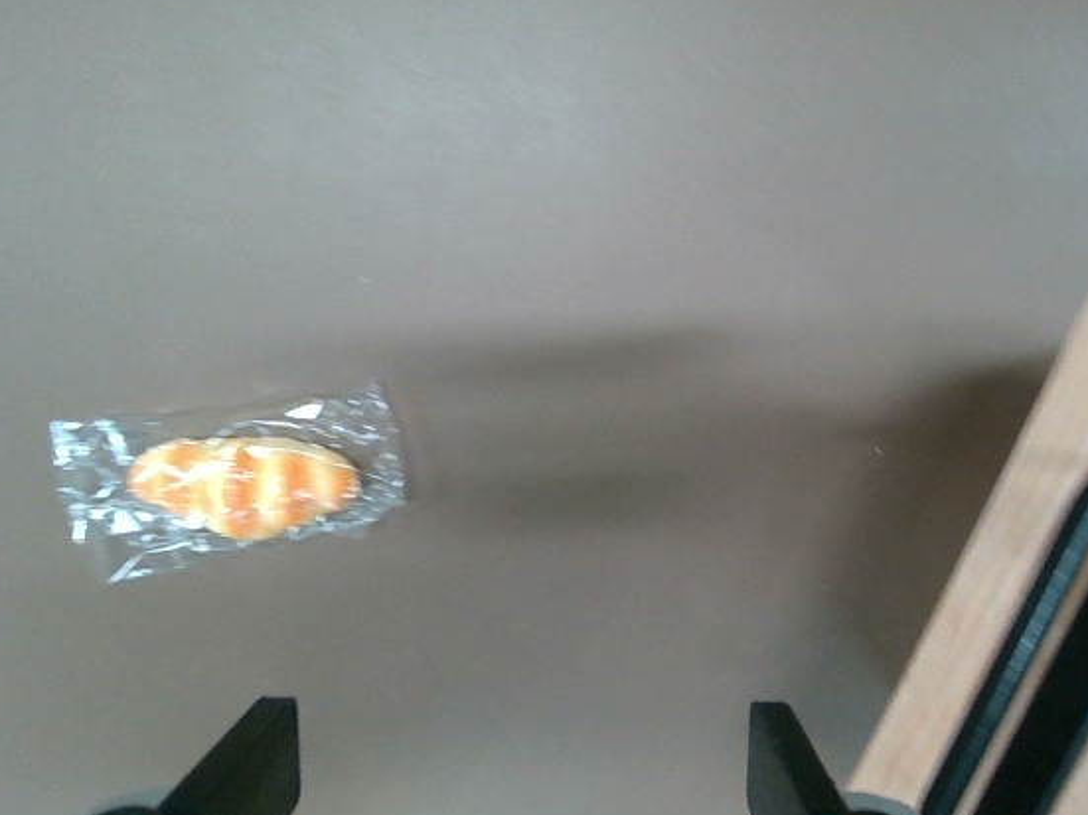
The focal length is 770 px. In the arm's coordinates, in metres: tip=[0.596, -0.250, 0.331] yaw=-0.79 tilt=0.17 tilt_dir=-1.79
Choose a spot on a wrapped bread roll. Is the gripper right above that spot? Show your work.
Wrapped bread roll: at (233, 482)
Spot straight below the gripper: (502, 353)
Error right in the picture ≈ -0.160 m
Error up in the picture ≈ -0.064 m
Picture right, in the arm's axes = (cos(yaw), sin(yaw)) = (cos(-0.79), sin(-0.79)) = (0.704, -0.710)
Picture up, in the arm's axes = (-sin(yaw), cos(yaw)) = (0.710, 0.704)
Move = error right × picture right + error up × picture up = -0.160 × (0.704, -0.710) + (-0.064) × (0.710, 0.704) = (-0.158, 0.069) m
New position = tip + move = (0.596, -0.250) + (-0.158, 0.069) = (0.438, -0.181) m
Distance to move = √((-0.158)² + 0.069²) = 0.172 m
Lined up (within 0.02 m)? 0.172 ≥ 0.02, so no
